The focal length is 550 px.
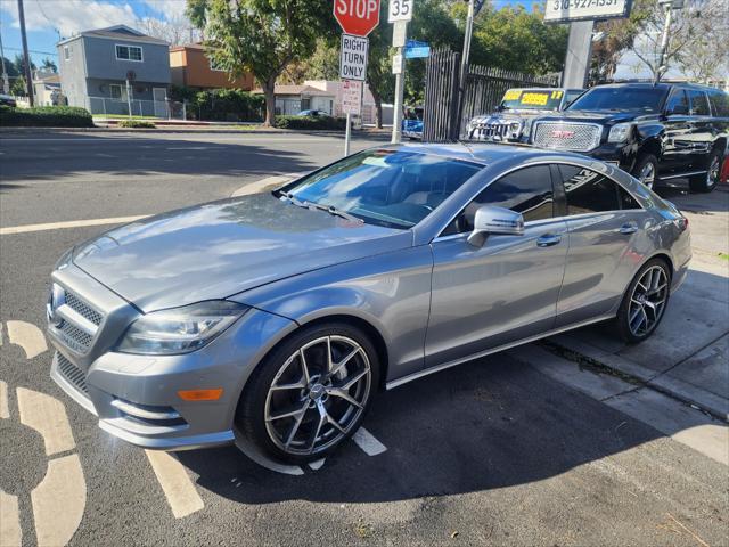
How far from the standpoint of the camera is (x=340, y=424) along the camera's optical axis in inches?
114

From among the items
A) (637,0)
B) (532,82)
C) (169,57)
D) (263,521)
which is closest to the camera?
(263,521)

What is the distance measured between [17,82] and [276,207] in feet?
274

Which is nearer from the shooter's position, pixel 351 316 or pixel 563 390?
pixel 351 316

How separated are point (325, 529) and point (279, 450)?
451mm

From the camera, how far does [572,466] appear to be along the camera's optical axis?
2.96 meters

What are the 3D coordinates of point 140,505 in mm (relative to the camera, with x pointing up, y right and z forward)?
(-1037, -1002, 2451)

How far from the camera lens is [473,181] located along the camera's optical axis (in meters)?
3.36

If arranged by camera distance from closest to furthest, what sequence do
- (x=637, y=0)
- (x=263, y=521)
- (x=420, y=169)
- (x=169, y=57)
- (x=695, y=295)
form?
(x=263, y=521)
(x=420, y=169)
(x=695, y=295)
(x=637, y=0)
(x=169, y=57)

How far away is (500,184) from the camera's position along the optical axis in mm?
3463

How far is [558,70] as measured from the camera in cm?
4462

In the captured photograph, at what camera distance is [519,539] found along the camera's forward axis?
242 centimetres

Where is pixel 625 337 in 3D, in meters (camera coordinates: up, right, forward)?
(-0.52, 2.13, 4.46)

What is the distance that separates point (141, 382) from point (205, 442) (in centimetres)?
39

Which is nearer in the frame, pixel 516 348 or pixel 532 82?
pixel 516 348

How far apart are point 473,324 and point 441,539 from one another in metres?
1.30

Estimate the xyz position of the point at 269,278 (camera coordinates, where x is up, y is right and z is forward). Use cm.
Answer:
(-2, -44, 254)

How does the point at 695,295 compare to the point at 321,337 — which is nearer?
the point at 321,337

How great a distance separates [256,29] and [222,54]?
244cm

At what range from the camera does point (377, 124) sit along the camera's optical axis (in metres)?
43.4

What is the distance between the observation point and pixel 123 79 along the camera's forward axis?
4278 cm

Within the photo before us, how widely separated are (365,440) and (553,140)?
7650mm

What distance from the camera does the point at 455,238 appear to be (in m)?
3.16
